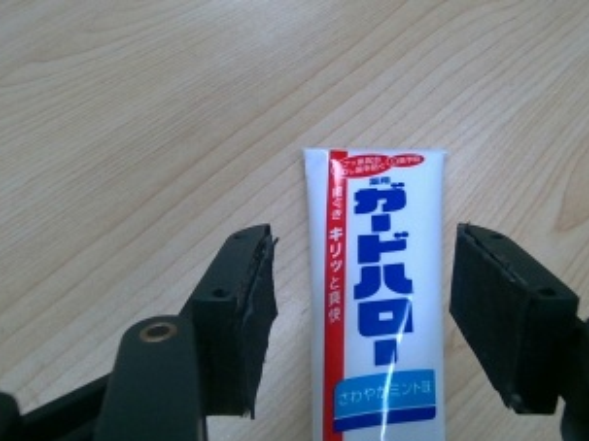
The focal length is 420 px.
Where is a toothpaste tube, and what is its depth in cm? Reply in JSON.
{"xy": [374, 189], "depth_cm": 16.5}
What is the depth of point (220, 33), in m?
0.216
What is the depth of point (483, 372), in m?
0.158
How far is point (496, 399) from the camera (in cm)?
15.5
